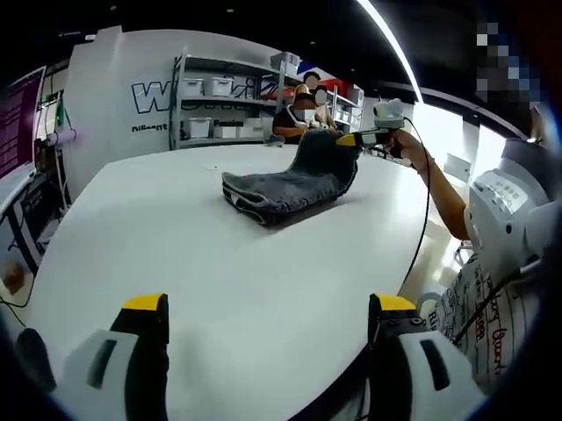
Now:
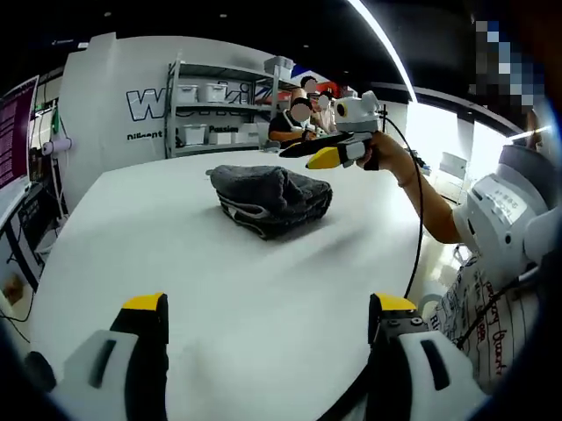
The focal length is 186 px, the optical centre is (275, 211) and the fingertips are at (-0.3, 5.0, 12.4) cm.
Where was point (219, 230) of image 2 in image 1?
[222, 219]
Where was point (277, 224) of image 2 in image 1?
[279, 214]
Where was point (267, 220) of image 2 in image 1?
[269, 209]
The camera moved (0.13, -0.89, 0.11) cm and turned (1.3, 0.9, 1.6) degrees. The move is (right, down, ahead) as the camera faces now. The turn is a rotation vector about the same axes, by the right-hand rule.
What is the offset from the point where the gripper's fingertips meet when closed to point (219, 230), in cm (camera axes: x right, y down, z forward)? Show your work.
Match in image 1: (222, 219)
Lens distortion: small
Without the rotation = (222, 219) rotated by (-1.3, -0.9, -1.6) degrees = (219, 225)
Parallax in y = 225 − 230 = -5 px, too small to triangulate
Depth by eye ≈ 29.8 cm
Right of the camera ≈ -9.5 cm
Down from the camera ≈ 3.1 cm
From the fingertips = (right, down, depth) − fingertips = (-9.5, 3.1, 29.8) − (-0.3, 5.0, 12.4) = (-9.2, -1.9, 17.4) cm
Between the fingers? no
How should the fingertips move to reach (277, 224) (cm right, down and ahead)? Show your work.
Match in image 1: (279, 214)
Lens distortion: small
Without the rotation = (279, 214) rotated by (-1.3, -0.9, -1.6) degrees = (276, 218)
Parallax in y = 218 − 224 = -6 px, too small to triangulate
Depth by eye ≈ 28.4 cm
Right of the camera = (x − centre x) × depth / focal length = (277 − 275) × 28.4 / 186 = 0.3 cm
Down from the camera = (y − centre y) × depth / focal length = (224 − 211) × 28.4 / 186 = 2.0 cm
From the fingertips = (right, down, depth) − fingertips = (0.3, 2.0, 28.4) − (-0.3, 5.0, 12.4) = (0.6, -3.0, 16.0) cm
Between the fingers? no
